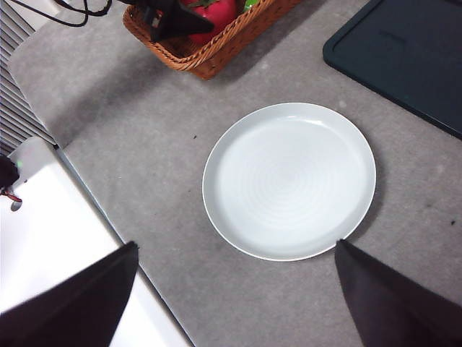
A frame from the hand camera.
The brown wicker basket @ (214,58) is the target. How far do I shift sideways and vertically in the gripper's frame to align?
3.0cm to the left and 5.7cm up
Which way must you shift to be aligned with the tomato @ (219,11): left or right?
left
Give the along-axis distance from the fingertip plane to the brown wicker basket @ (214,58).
35.1cm
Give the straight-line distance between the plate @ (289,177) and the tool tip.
24.6cm
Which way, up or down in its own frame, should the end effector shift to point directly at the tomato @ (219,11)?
up
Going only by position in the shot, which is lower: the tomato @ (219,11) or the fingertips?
the fingertips
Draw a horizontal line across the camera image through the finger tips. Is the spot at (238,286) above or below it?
below
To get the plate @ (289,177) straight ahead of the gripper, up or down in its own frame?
down
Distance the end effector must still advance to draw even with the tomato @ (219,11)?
37.9cm
